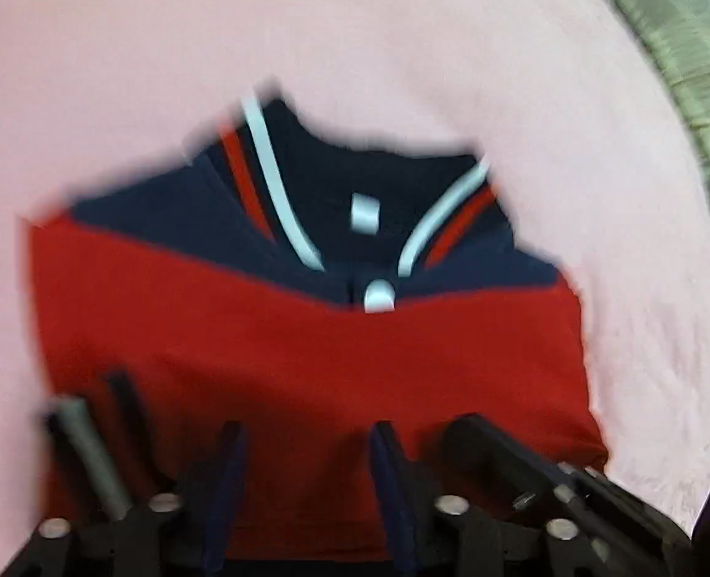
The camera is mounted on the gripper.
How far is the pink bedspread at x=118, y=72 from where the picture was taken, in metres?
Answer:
0.141
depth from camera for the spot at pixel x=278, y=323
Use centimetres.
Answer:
14.0
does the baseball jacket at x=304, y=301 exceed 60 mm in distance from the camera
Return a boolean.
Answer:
True
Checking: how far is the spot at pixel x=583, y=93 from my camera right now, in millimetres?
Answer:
284
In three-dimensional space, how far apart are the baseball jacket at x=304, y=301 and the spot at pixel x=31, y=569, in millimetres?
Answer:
126
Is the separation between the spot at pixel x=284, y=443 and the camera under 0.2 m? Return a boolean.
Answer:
True
